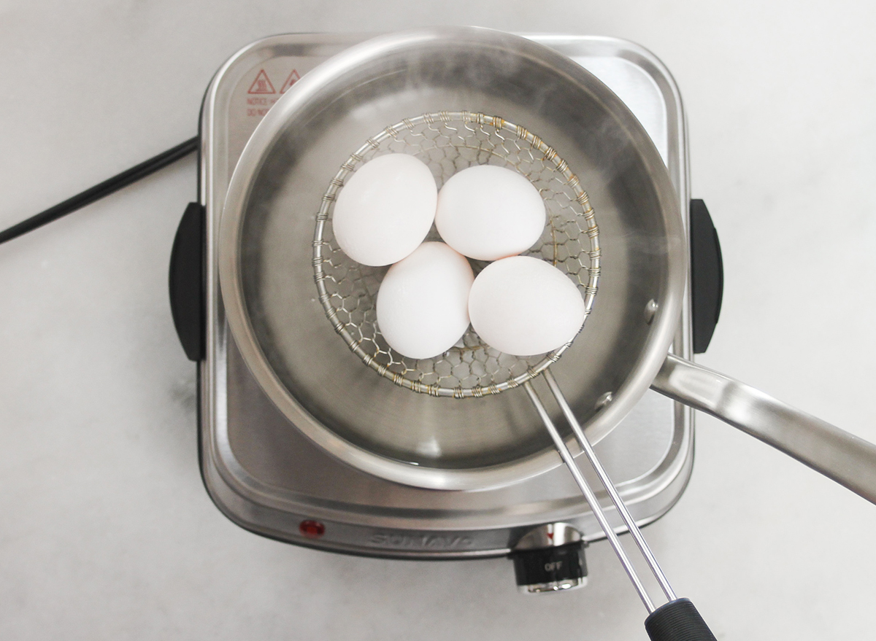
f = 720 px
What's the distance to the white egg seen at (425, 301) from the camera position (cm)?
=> Approx. 33.5 cm.
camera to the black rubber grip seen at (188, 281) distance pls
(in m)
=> Approx. 0.393 m.
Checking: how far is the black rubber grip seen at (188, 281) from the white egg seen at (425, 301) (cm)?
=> Approx. 14.3 cm.
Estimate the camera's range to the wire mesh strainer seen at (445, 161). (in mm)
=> Approx. 380 mm.
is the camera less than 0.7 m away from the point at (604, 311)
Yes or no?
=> Yes.
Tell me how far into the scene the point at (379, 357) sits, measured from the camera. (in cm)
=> Approx. 37.0 cm.
